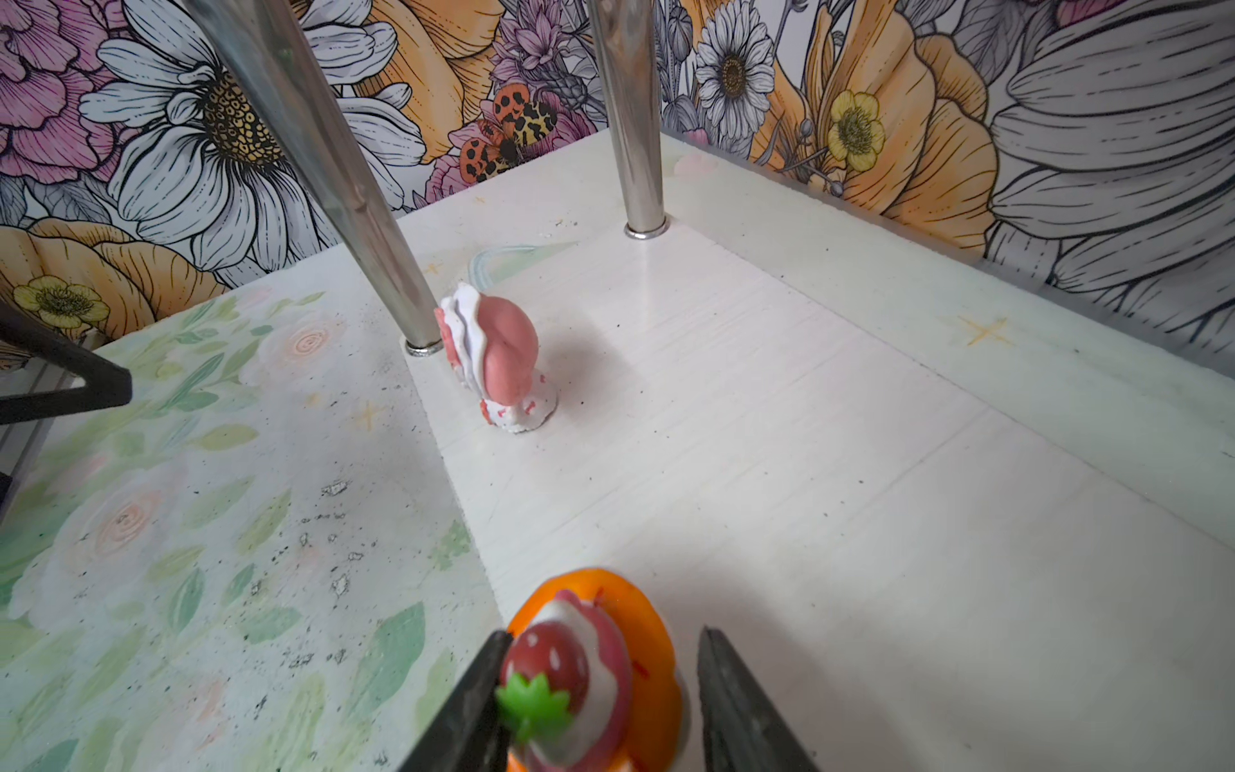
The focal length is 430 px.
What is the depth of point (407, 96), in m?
0.518
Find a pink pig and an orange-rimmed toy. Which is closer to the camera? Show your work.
Pink pig: at (491, 341), depth ≈ 16.5 cm
Orange-rimmed toy: at (649, 744), depth ≈ 8.9 cm
Comparison: 8.9 < 16.5
Closer to the camera: orange-rimmed toy
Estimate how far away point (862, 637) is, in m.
0.131
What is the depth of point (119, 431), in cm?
37.4
